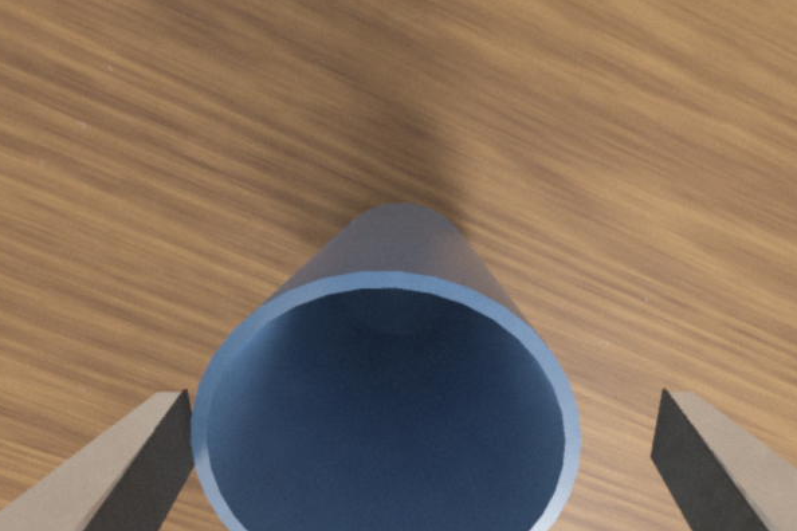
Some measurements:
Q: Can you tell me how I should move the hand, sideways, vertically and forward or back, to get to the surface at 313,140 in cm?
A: 3.7 cm left, 3.9 cm up, 10.7 cm forward.
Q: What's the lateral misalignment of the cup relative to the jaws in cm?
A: 1.1 cm left.
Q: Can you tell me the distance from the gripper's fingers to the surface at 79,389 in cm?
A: ~18.1 cm.
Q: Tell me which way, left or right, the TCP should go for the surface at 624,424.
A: Right.
